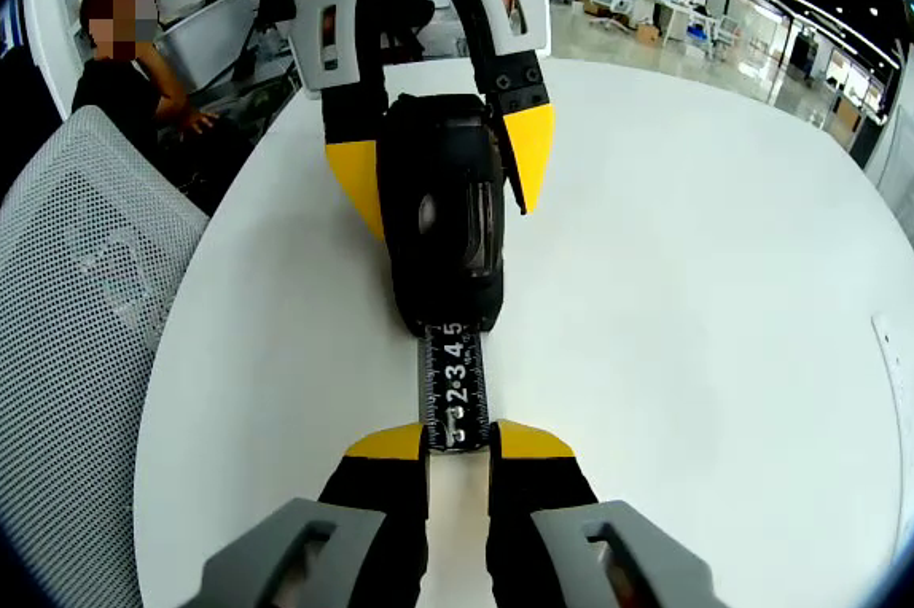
(1) How wide does the hand have to open to take the black tape measure at (454, 405)?
Options: 2.4 cm | 4.1 cm
Solution: 2.4 cm
(2) What's the camera depth reading for the black tape measure at (454, 405)?
Options: 12.0 cm | 94.2 cm | 47.4 cm | 23.8 cm
Solution: 12.0 cm
